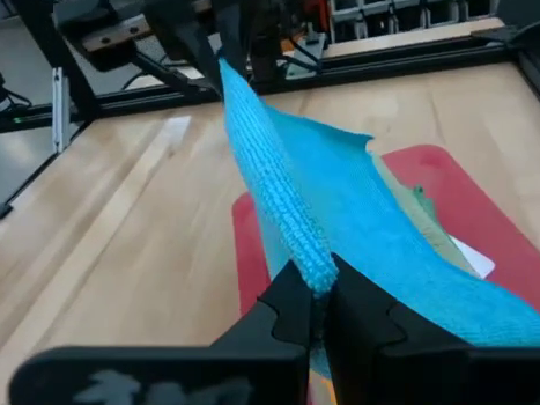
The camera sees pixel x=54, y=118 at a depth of 66.8 centimeters.
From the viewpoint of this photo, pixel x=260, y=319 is 6.6 centimeters away.
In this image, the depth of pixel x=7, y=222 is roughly 52.4 centimeters.
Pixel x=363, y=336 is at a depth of 6.4 centimeters.
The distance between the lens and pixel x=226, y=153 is 52.5 centimeters.
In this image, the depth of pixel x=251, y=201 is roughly 32.8 centimeters.
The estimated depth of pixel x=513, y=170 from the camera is 36.7 centimeters.
